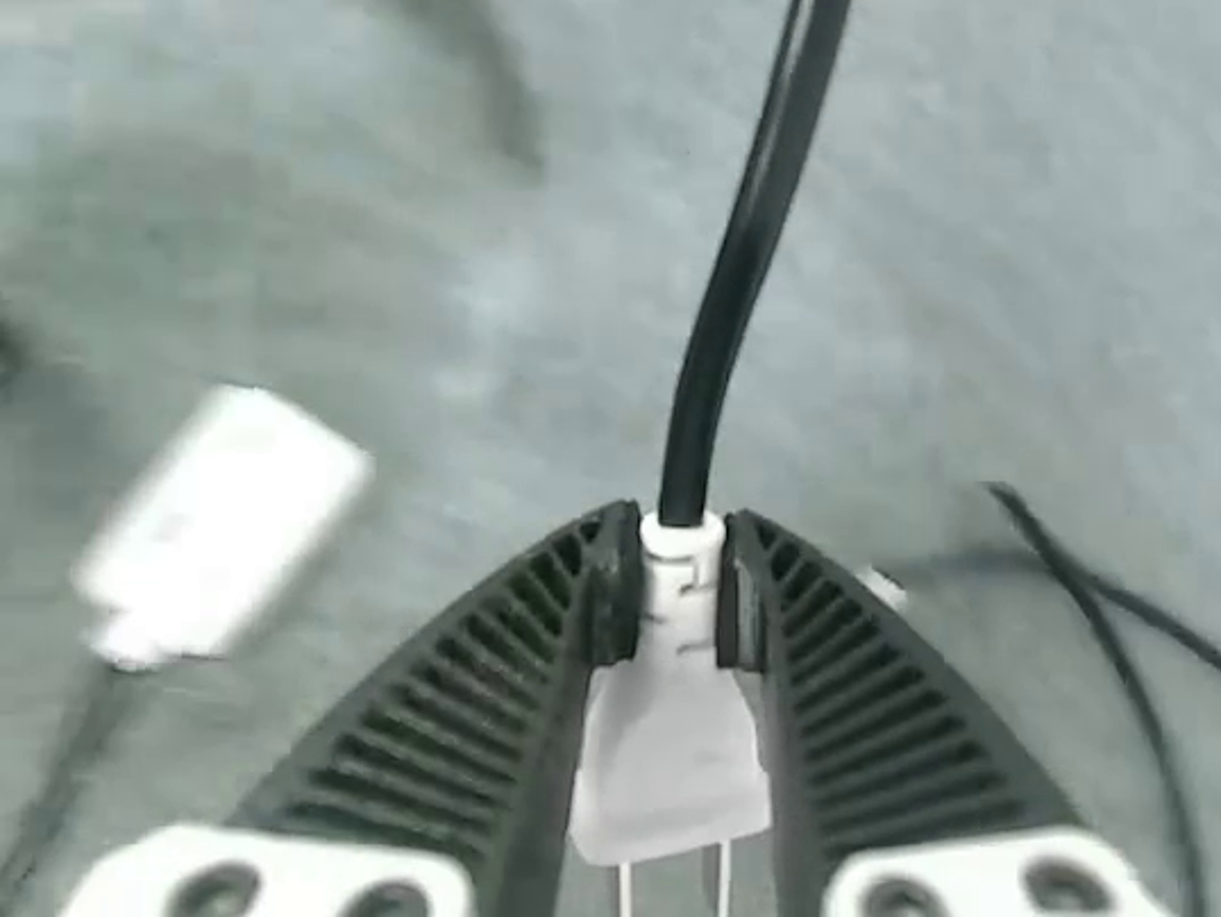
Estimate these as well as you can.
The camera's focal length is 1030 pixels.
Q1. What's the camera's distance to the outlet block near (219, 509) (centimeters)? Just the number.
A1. 22.3

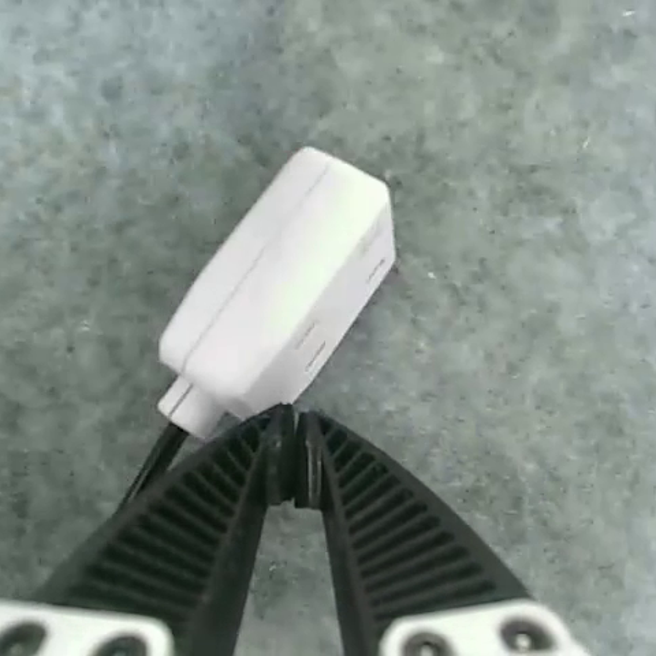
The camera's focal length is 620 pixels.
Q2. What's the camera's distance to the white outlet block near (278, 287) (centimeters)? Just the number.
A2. 12.1

